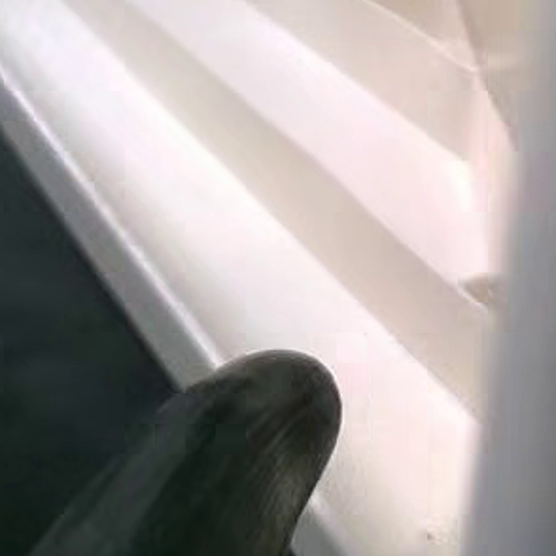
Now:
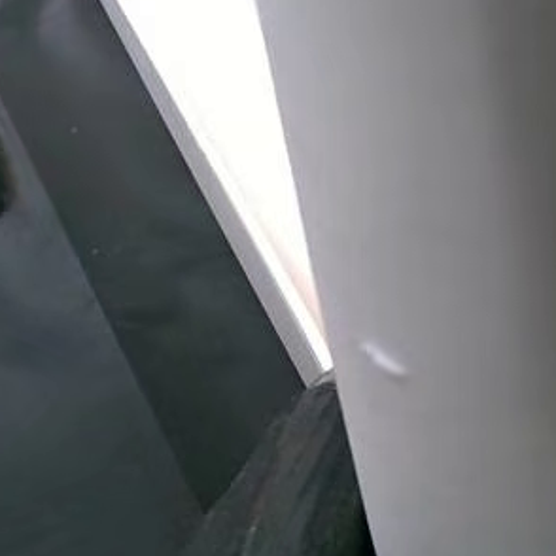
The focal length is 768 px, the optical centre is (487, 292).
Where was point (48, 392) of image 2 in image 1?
out of view
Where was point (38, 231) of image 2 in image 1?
out of view
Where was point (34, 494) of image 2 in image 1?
out of view
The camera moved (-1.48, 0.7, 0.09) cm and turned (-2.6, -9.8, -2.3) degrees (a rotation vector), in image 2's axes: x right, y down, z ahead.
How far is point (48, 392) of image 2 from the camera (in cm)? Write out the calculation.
In image 1: out of view, so can't triangulate
Depth ≈ 22.6 cm
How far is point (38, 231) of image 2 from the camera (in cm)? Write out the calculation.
In image 1: out of view, so can't triangulate
Depth ≈ 26.0 cm
